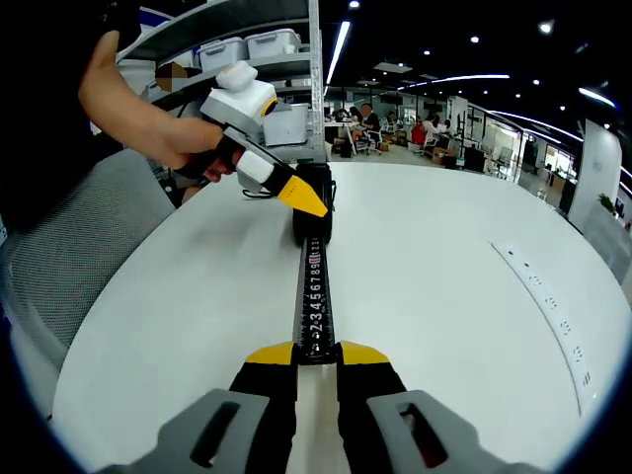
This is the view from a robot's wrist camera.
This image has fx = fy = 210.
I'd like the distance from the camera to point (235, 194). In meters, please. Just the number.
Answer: 0.414
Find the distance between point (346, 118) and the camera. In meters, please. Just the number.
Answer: 3.963
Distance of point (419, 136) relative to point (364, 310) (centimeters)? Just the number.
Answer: 532.5
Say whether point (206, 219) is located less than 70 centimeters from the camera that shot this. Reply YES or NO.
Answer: YES
